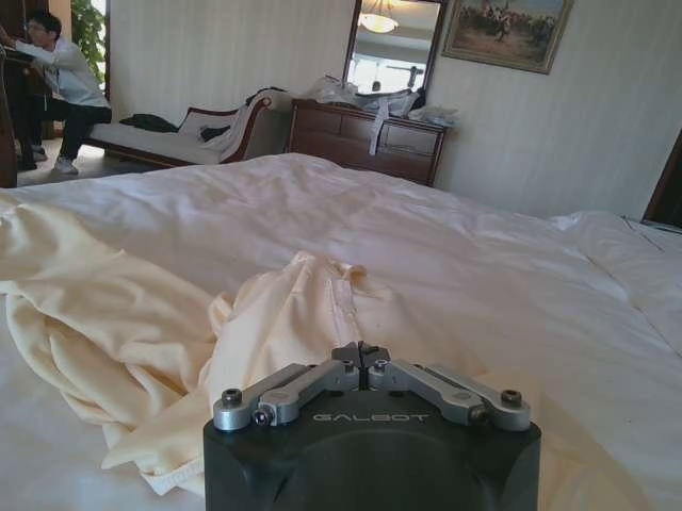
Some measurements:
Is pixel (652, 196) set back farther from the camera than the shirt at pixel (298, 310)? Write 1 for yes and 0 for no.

1

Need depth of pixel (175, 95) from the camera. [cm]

Looks like 395.0 centimetres.

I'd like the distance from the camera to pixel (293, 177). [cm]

About 126.0 centimetres from the camera.

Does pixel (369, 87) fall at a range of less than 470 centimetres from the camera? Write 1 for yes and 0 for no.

1

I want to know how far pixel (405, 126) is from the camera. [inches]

It's about 117.9 inches away.

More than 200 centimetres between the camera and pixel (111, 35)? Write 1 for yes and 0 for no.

1

